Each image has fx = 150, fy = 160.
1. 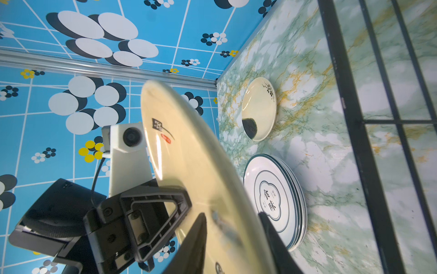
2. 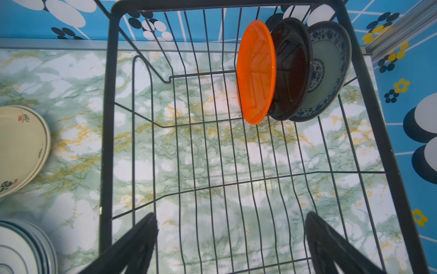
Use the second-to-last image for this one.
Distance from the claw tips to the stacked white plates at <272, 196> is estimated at 0.240 m.
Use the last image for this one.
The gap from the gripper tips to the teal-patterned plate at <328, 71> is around 0.252 m.
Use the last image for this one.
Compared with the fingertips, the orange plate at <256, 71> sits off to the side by 0.049 m to the right.
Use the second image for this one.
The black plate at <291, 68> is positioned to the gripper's right.
